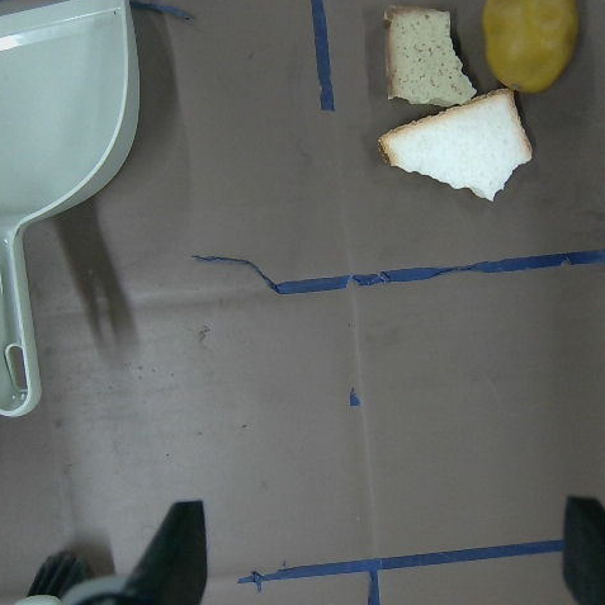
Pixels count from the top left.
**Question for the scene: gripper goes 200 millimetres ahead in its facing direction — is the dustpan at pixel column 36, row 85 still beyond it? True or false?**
true

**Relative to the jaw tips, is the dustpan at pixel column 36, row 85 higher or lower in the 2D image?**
higher

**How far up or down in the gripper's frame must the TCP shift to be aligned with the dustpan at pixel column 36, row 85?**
190 millimetres up

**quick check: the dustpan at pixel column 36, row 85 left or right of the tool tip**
left

